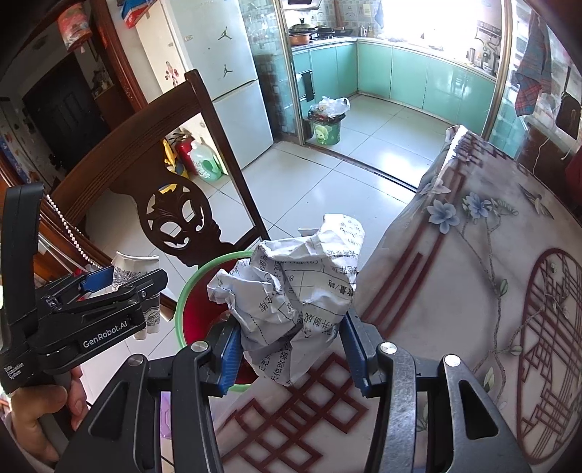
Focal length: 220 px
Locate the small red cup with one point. This photo doesn't show any small red cup.
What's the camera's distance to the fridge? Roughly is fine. Roughly 1007 mm from the viewpoint.
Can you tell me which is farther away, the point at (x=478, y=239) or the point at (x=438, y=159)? The point at (x=438, y=159), I'd say.
